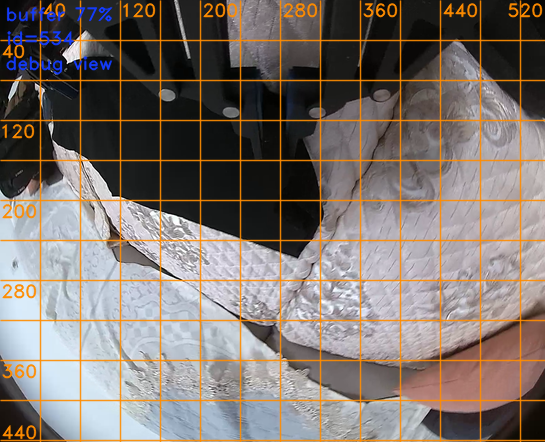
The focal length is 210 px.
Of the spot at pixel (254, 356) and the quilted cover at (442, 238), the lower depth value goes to the quilted cover at (442, 238).
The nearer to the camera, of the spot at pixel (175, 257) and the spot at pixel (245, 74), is the spot at pixel (245, 74).
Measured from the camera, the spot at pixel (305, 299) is thirty-one centimetres away.
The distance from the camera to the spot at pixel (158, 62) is five centimetres.
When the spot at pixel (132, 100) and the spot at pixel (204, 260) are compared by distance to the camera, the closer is the spot at pixel (132, 100).
